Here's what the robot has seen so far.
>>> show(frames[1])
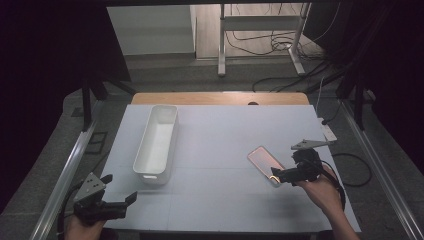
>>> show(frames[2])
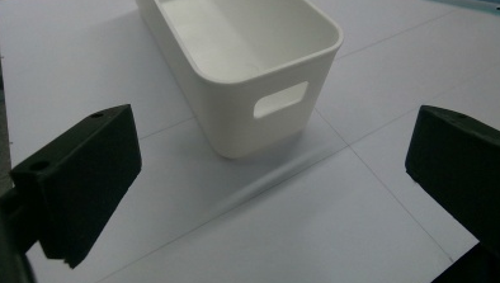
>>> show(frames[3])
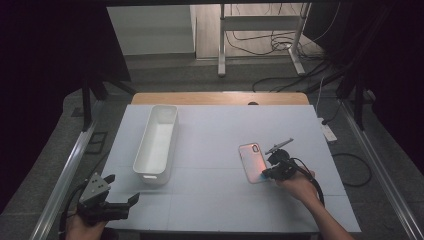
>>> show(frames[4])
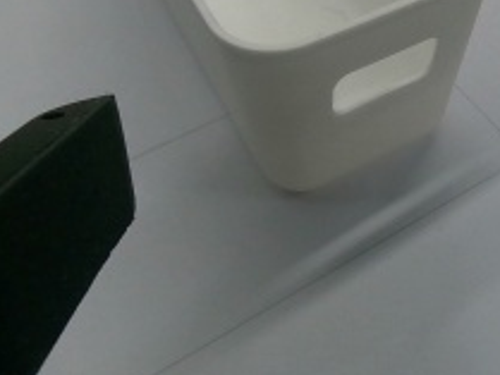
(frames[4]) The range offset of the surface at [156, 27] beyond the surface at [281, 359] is 10.1 centimetres.
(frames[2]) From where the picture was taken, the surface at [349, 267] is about 18.3 centimetres away.
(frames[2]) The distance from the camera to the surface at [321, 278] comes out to 17.9 centimetres.
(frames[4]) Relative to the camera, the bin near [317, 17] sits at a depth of 27.4 centimetres.
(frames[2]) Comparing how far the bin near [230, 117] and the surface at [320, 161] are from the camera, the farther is the surface at [320, 161].
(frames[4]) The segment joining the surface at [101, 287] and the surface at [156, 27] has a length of 14.7 centimetres.
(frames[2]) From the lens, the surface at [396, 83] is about 27.9 centimetres away.
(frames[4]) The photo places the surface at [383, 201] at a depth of 21.5 centimetres.
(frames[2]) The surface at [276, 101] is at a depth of 25.8 centimetres.
